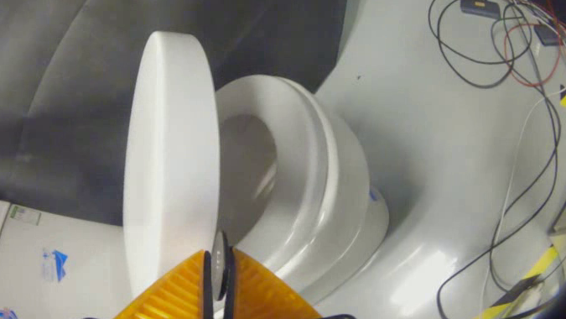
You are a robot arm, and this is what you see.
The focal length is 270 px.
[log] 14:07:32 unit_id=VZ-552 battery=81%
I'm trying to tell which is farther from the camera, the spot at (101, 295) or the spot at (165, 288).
the spot at (101, 295)
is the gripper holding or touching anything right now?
it doesn't look like it's holding anything, though its fingers are right by the raised white lid.
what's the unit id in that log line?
the unit id is VZ-552.
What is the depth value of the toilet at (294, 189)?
~27.4 centimetres
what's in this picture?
a white toilet with its lid raised stands on a shiny pale floor, with a dark panel behind it, loose cables off to the side and orange gripper fingers at the bottom edge.
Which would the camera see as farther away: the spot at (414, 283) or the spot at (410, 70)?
the spot at (410, 70)
